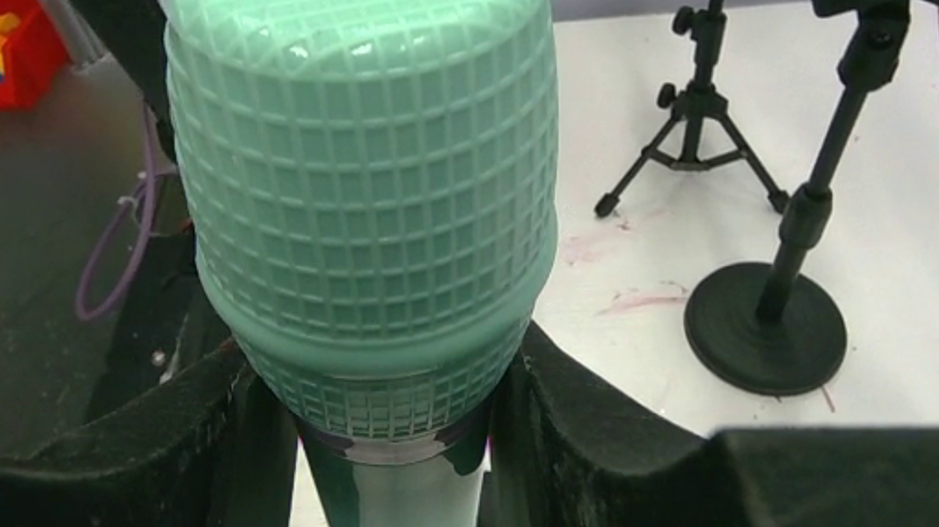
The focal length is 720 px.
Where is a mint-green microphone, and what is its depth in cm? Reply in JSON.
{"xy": [361, 52], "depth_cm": 6.1}
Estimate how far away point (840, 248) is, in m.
0.57
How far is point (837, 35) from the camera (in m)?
0.75
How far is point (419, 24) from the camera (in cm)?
6.2
